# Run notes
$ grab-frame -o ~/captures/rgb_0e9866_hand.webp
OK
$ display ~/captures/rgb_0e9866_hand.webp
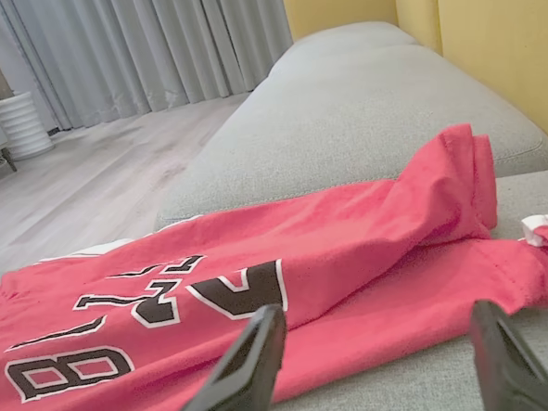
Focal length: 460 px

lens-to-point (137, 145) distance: 283 centimeters.
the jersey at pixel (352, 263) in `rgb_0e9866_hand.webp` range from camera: 24 centimeters.
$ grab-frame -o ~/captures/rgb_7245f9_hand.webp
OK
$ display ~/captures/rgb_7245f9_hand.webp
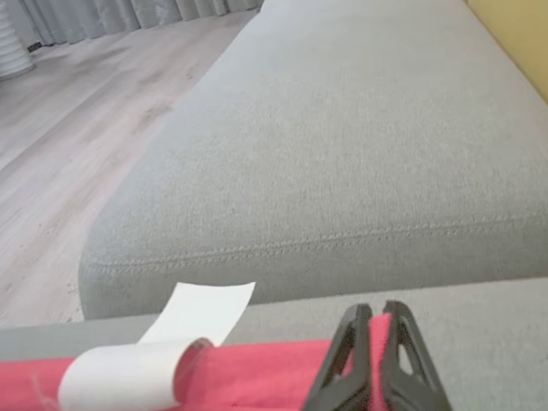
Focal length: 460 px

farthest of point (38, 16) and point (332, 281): Point (38, 16).
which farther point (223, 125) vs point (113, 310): Point (223, 125).
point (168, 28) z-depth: 341 centimeters.
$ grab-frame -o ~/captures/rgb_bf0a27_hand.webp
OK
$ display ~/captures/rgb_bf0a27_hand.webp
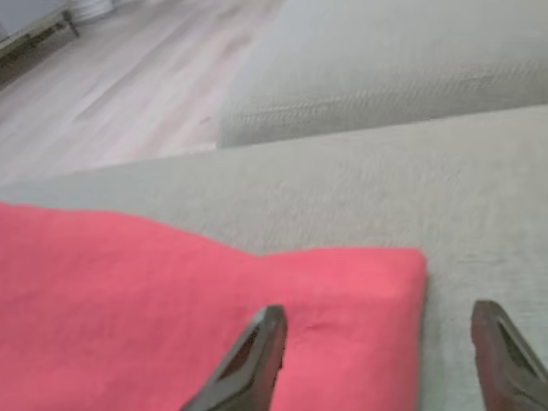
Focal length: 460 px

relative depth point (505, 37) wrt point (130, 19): -252 centimeters.
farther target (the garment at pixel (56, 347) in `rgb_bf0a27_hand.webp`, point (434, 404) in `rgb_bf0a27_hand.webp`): The garment at pixel (56, 347) in `rgb_bf0a27_hand.webp`.
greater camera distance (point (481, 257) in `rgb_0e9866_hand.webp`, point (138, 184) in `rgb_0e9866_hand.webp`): Point (138, 184) in `rgb_0e9866_hand.webp`.
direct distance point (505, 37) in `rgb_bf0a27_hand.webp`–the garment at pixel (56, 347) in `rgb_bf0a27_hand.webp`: 43 centimeters.
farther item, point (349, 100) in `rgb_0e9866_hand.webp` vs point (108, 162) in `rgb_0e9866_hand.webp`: Point (108, 162) in `rgb_0e9866_hand.webp`.
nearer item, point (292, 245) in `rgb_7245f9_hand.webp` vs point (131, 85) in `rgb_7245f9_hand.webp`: Point (292, 245) in `rgb_7245f9_hand.webp`.
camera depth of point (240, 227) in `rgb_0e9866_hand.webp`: 37 centimeters.
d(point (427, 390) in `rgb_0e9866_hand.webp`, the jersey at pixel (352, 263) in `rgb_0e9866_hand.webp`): 8 centimeters.
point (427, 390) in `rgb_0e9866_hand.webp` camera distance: 18 centimeters.
